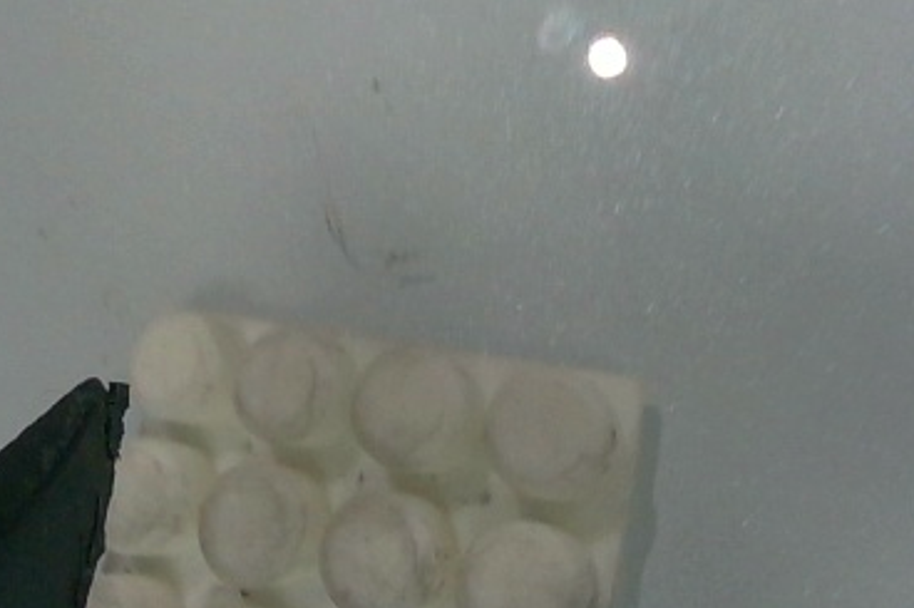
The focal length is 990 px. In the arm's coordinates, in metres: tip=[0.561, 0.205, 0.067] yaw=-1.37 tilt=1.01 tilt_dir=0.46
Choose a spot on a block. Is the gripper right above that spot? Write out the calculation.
Block: pixel (363, 554)
Where the gripper would land: (668, 516)
Error right in the image ≈ -0.058 m
Error up in the image ≈ -0.009 m
Image right, in the arm's axes = (cos(yaw), sin(yaw)) = (cos(-1.37), sin(-1.37)) = (0.199, -0.980)
Image up, in the arm's axes = (-sin(yaw), cos(yaw)) = (0.980, 0.199)
Move = error right × image right + error up × image up = -0.058 × (0.199, -0.980) + (-0.009) × (0.980, 0.199) = (-0.020, 0.055) m
New position = tip + move = (0.561, 0.205) + (-0.020, 0.055) = (0.541, 0.260) m
Length of the move = √((-0.020)² + 0.055²) = 0.059 m
Lined up (within 0.02 m)? 0.059 ≥ 0.02, so no
